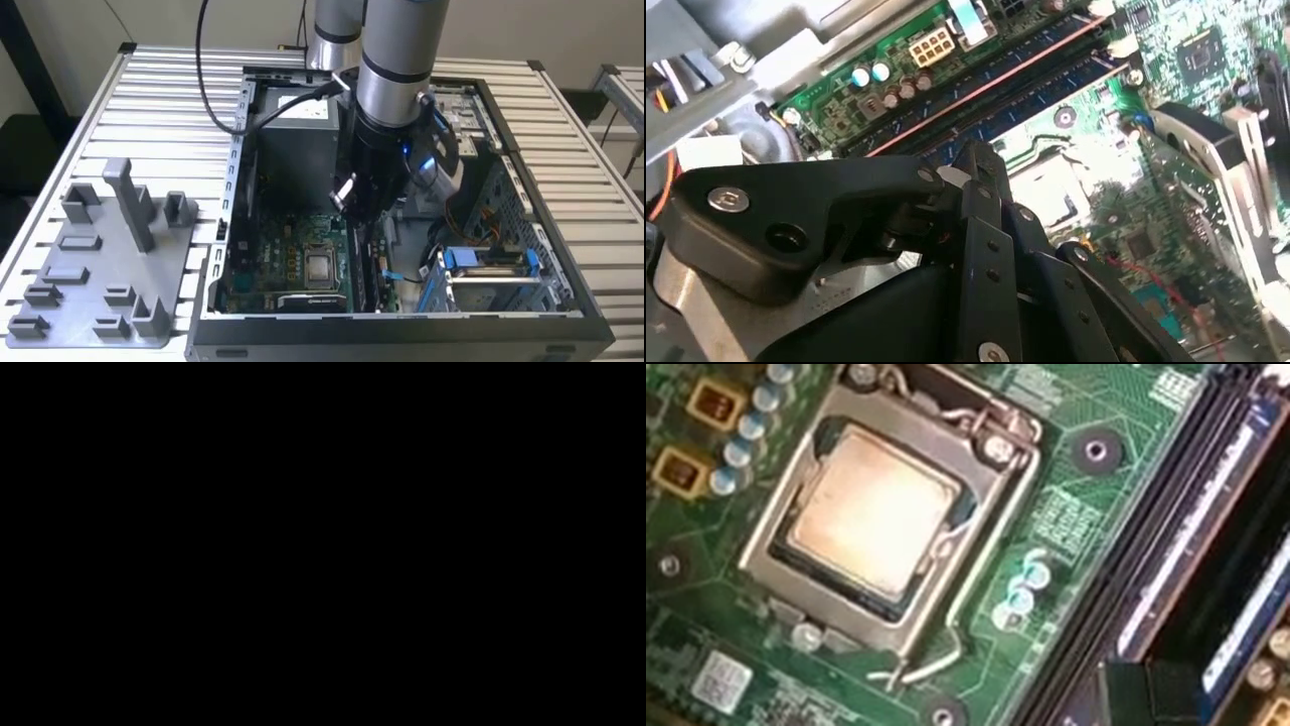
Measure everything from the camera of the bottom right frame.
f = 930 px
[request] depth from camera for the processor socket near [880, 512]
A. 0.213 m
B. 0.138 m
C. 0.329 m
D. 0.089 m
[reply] A
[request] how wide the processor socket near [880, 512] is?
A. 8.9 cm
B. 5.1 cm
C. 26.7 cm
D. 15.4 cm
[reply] B
